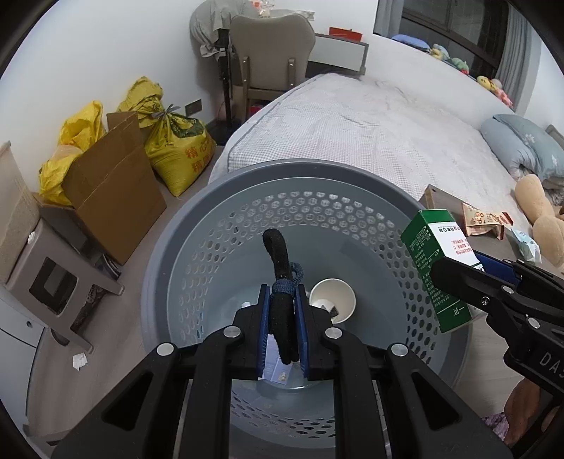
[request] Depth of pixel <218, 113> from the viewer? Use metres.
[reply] 1.448 metres
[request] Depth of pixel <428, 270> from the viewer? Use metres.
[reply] 0.113 metres
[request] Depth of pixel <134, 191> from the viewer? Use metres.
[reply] 0.744 metres
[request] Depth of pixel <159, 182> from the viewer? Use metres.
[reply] 1.094 metres
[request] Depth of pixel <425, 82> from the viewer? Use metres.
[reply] 1.049 metres
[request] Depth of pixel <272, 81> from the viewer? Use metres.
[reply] 0.983 metres
